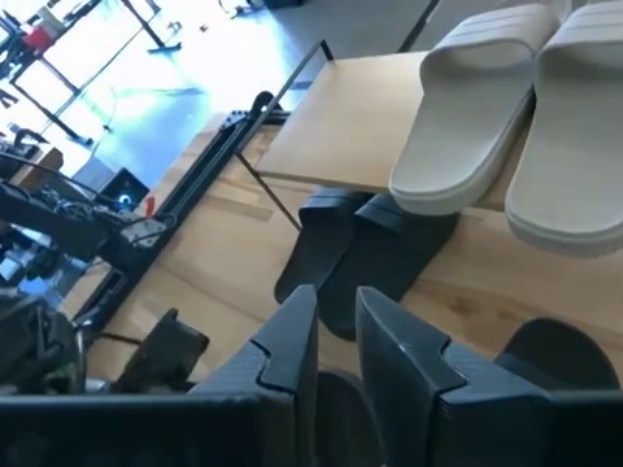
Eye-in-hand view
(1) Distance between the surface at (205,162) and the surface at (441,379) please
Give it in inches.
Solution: 34.6 inches
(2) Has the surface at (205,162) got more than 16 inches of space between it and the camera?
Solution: Yes
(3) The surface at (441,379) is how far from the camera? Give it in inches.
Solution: 2.4 inches
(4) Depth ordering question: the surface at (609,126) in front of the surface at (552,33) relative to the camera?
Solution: Yes
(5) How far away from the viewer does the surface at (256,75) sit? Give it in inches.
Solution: 129.8 inches
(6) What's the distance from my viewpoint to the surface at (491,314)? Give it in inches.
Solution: 17.0 inches
